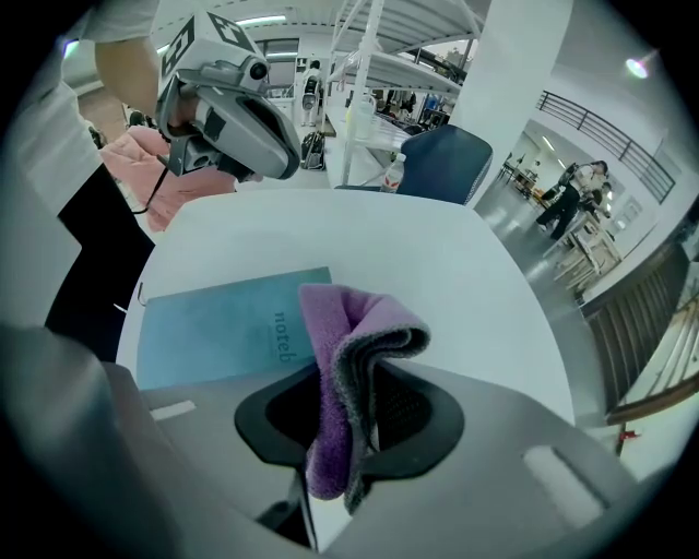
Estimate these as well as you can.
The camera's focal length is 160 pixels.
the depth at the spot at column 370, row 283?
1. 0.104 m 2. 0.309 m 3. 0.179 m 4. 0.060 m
3
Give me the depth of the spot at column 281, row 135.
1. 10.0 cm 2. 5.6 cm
1
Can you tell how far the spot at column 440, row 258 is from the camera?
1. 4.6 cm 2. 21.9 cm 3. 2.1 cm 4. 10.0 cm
2
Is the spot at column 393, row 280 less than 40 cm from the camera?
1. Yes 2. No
1
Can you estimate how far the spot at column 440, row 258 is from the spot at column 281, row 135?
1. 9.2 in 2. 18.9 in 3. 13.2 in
1
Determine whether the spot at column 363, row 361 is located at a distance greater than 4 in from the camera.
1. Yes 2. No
2
